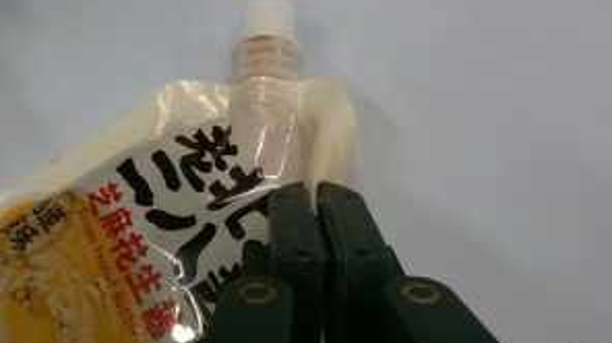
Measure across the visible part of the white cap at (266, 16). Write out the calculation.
Physical span ≈ 1.5 cm
Opposite edges: (245, 14), (294, 20)
Span in the image = √((294 − 245)² + (20 − 14)²) = 49 px
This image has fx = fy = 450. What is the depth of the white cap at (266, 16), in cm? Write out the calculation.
Depth = focal length × physical span ÷ span in the image = 450 × 1.5 ÷ 49 = 13.8 cm
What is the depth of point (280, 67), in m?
0.131
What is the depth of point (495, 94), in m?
0.136
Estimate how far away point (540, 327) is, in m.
0.111
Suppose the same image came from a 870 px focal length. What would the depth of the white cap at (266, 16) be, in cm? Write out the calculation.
Depth = focal length × physical span ÷ span in the image = 870 × 1.5 ÷ 49 = 26.6 cm
